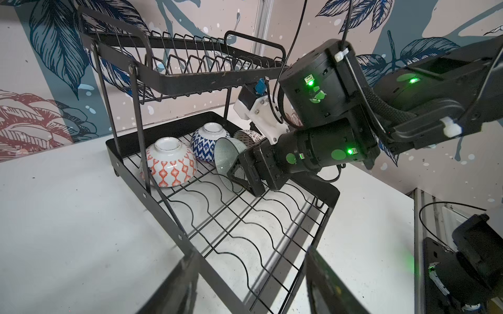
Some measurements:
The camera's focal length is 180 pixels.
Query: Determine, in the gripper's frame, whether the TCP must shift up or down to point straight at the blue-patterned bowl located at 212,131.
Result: down
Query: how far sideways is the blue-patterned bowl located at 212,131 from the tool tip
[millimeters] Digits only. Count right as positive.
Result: -91
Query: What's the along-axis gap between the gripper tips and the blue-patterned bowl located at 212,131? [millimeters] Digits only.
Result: 338
